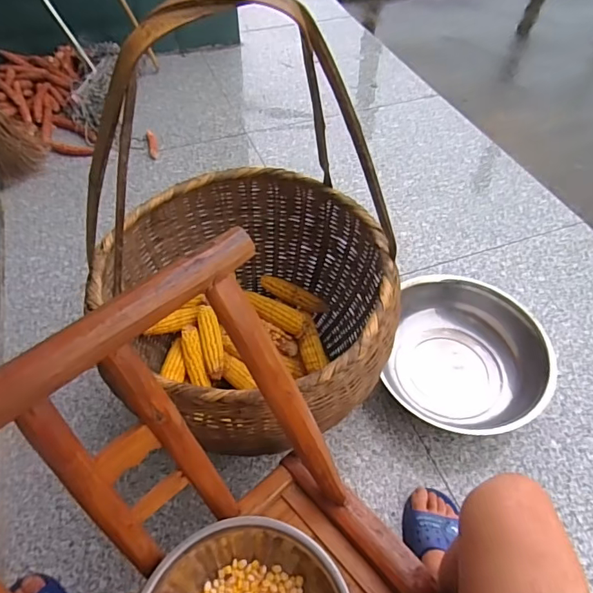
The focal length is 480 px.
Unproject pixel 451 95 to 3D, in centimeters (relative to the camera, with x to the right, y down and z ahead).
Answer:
(72.3, -93.7, 221.9)

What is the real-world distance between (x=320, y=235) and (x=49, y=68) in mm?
1464

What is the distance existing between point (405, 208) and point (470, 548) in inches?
45.12

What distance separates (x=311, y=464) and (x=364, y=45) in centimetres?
212.5

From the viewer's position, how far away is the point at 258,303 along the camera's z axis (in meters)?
1.055

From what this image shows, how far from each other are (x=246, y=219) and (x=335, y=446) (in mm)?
526

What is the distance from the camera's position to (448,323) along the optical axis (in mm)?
1125

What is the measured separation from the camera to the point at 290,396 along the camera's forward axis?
507mm

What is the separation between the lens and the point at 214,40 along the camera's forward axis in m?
2.178

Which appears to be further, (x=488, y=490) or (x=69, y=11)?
(x=69, y=11)

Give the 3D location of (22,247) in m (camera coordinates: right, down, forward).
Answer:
(-0.781, -0.141, 1.358)

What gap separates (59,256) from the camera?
133.6 cm

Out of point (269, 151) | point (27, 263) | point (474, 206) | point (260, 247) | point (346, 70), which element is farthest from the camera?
point (346, 70)

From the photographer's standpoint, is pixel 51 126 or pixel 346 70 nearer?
pixel 51 126

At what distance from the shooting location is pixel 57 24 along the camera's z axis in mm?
1758

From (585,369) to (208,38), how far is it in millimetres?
2021

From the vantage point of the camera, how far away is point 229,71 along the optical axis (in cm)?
203.0

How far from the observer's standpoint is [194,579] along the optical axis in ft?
1.857

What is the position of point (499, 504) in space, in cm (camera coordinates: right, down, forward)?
(19.6, 20.0, 45.8)

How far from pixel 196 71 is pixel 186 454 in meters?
1.915

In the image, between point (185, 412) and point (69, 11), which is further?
point (69, 11)

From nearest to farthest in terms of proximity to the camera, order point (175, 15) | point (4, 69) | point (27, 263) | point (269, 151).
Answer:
point (175, 15), point (27, 263), point (269, 151), point (4, 69)

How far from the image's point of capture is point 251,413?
651 mm
